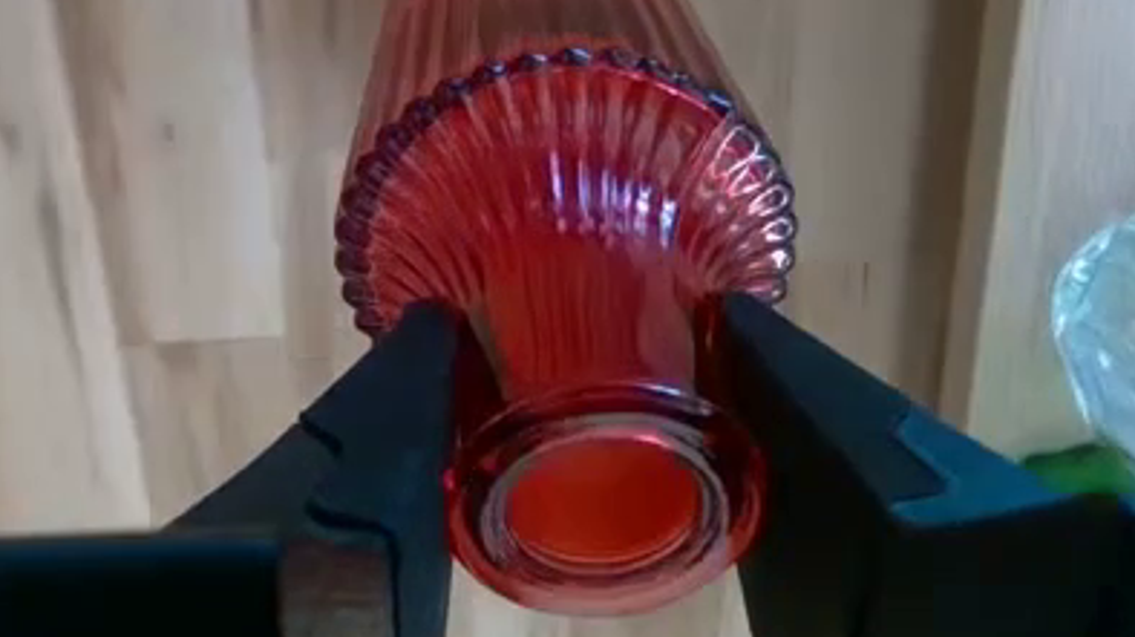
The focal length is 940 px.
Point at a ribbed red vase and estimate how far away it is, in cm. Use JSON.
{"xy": [566, 200], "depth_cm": 10.0}
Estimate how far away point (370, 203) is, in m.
0.108
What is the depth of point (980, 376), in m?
0.215
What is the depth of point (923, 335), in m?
0.262
